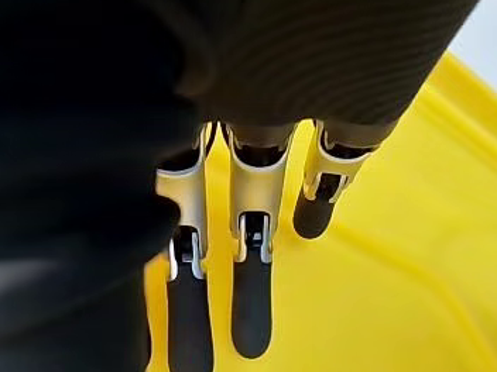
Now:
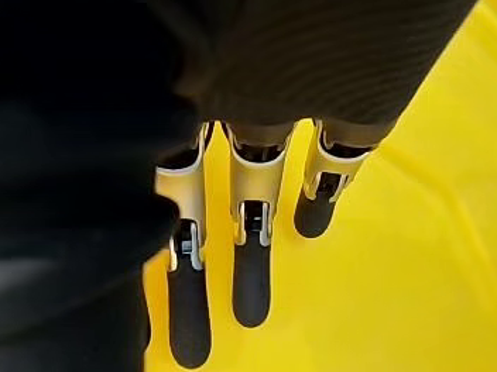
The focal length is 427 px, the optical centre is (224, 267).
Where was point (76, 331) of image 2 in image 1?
on the gripper
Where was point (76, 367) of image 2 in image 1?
on the gripper
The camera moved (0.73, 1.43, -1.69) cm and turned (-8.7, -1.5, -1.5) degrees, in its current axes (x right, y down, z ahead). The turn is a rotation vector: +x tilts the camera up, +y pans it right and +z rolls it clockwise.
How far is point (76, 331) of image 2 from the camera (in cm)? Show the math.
Same point in image 1: it moves with the camera, so can't triangulate
Estimated depth: about 5.6 cm
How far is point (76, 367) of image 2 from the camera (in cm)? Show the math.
Same point in image 1: it moves with the camera, so can't triangulate
Estimated depth: about 5.7 cm
